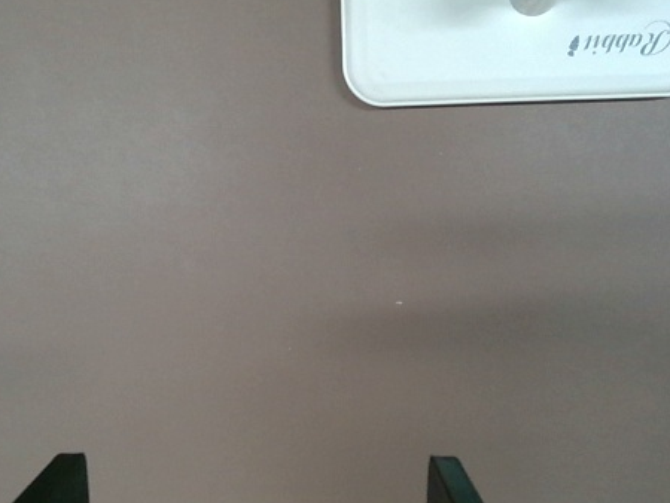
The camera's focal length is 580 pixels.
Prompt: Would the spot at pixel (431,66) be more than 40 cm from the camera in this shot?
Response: yes

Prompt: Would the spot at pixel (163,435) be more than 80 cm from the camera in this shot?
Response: no

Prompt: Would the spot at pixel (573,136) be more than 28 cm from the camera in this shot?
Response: yes

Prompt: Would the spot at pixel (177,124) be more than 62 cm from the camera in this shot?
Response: no

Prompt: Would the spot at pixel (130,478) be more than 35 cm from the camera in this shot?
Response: yes

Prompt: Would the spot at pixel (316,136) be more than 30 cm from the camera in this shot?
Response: yes

